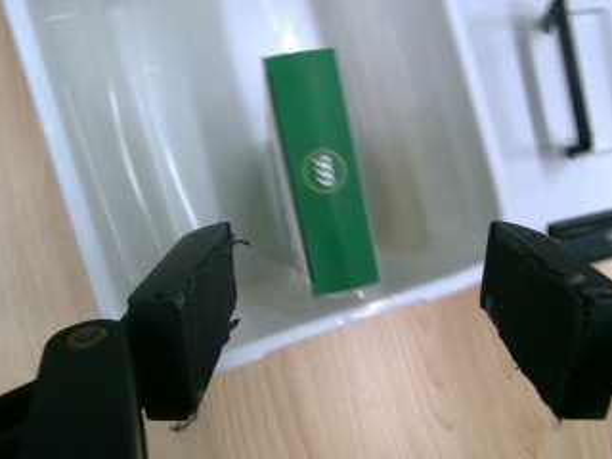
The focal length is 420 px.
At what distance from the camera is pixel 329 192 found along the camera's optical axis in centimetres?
14.6

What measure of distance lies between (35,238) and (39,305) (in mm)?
44

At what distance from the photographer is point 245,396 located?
29.3 centimetres

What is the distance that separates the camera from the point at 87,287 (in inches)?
11.07

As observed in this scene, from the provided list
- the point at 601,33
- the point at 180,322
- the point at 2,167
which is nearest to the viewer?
the point at 180,322

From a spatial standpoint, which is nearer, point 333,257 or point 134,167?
point 333,257

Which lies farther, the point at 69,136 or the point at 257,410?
the point at 257,410

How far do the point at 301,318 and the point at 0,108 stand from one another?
249mm

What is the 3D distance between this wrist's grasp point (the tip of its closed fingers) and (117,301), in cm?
10.3

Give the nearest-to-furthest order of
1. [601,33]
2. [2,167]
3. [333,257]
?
[333,257], [2,167], [601,33]

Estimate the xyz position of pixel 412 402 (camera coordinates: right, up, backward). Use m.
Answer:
(0.080, -0.130, -0.307)

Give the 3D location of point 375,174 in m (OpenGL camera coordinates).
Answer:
(0.053, 0.041, -0.310)

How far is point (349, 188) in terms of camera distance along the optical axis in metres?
0.147

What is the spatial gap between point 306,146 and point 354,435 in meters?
0.241

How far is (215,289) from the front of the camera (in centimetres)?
8.5

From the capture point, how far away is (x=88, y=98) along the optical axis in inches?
10.95

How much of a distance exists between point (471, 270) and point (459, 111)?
7.4 cm

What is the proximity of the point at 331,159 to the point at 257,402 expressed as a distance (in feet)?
0.697

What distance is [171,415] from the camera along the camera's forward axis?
0.243 ft

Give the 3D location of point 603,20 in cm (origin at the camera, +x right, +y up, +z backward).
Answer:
(22.5, 15.9, -30.1)

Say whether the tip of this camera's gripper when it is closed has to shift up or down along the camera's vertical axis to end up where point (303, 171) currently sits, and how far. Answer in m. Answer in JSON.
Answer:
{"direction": "up", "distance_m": 0.027}

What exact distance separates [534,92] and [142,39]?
27.7 cm

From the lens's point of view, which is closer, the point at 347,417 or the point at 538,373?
the point at 538,373

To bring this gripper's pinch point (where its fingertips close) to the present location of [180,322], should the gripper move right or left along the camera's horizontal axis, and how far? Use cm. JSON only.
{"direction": "left", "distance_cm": 3.5}

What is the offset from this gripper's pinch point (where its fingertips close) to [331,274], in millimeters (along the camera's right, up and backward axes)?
(-5, -10, -37)

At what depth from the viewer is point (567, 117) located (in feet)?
0.967

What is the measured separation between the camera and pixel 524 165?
29.0 cm
